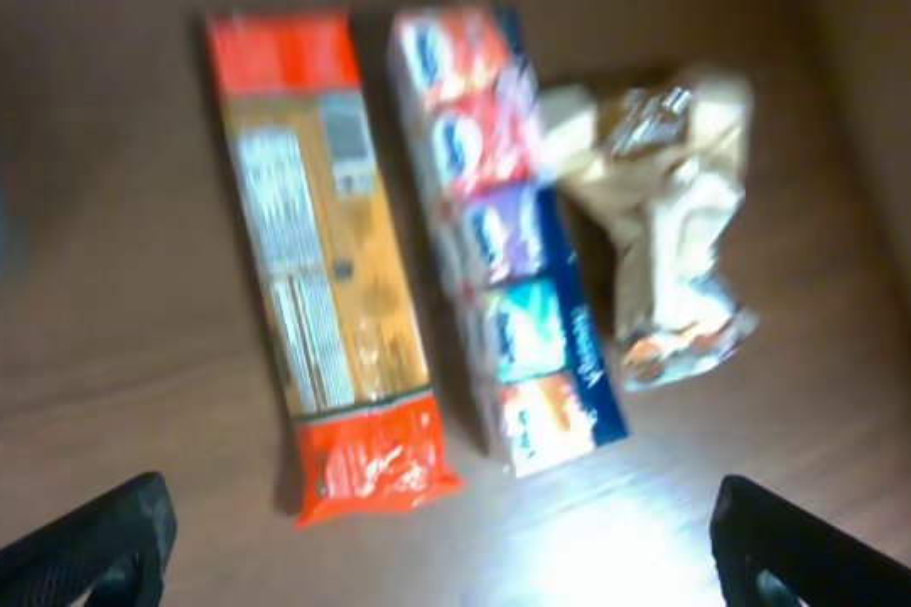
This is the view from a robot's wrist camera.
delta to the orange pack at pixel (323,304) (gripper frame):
left: 7 centimeters, then down: 5 centimeters, then forward: 20 centimeters
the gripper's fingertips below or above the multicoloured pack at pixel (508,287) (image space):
below
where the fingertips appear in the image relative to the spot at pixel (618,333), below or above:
below
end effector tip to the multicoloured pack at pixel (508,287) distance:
21 centimeters
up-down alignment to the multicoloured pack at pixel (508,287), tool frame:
down: 5 centimeters
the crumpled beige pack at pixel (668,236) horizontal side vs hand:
right
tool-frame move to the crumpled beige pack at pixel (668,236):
right: 14 centimeters, then down: 3 centimeters, then forward: 26 centimeters
